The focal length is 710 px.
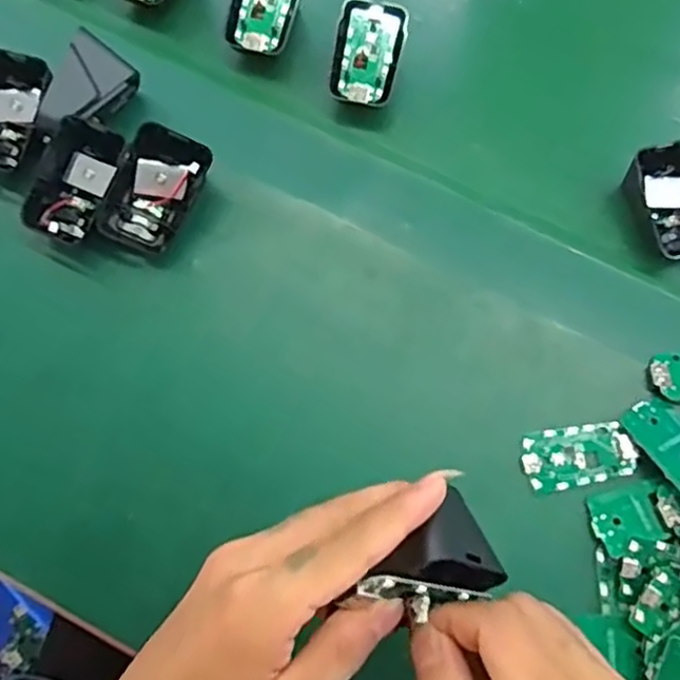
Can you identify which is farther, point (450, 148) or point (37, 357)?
point (450, 148)

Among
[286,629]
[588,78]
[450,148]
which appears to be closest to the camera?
[286,629]

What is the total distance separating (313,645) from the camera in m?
0.28

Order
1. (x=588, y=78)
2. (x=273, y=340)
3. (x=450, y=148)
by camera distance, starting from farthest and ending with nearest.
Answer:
1. (x=450, y=148)
2. (x=588, y=78)
3. (x=273, y=340)

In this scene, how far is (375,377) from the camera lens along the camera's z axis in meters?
0.40

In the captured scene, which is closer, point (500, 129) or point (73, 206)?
point (73, 206)

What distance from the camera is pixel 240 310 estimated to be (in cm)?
41.8

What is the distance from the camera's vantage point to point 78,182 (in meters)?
0.42

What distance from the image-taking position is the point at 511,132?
773 mm

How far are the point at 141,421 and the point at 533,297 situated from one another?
23.4 cm

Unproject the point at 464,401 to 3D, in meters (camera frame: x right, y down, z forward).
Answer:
(0.070, 0.033, 0.395)

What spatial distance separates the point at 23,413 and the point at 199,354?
95 mm

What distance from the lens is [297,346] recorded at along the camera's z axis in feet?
1.35

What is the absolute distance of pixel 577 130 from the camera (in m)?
0.75

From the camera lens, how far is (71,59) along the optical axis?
412 mm

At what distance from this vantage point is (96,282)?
41.9 centimetres

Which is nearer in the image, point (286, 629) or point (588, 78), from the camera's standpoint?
point (286, 629)

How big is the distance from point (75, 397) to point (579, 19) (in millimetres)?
606

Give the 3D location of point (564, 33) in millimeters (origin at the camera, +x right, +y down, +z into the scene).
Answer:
(239, -327, 702)

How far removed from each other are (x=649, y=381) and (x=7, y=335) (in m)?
0.36

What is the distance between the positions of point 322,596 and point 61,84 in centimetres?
32.3

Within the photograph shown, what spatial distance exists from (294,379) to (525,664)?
20.5 centimetres

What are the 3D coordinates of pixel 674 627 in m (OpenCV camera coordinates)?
(0.161, 0.137, 0.345)
